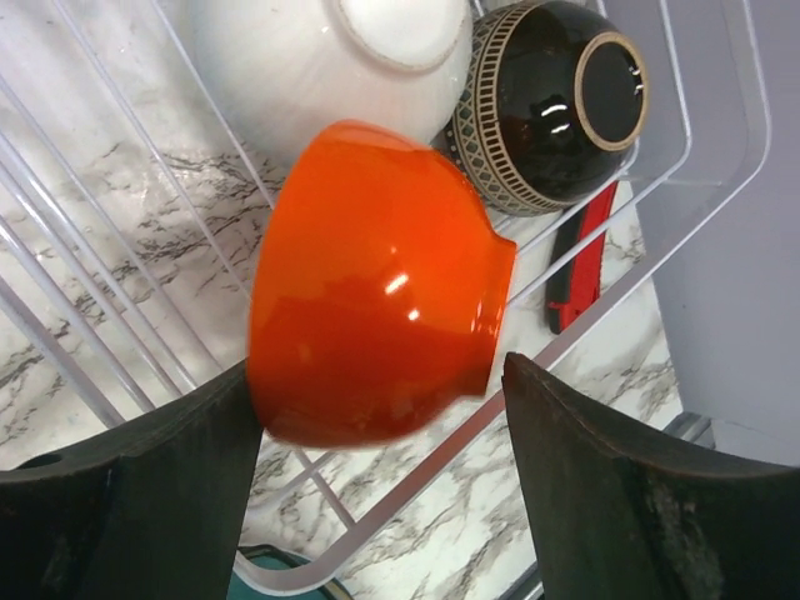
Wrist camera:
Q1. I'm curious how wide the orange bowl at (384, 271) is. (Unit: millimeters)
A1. about 65 mm

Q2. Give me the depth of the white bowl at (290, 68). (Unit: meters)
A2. about 0.165 m

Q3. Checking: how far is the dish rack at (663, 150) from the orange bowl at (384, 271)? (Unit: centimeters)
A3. about 33.0 cm

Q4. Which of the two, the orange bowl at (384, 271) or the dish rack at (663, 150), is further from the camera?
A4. the dish rack

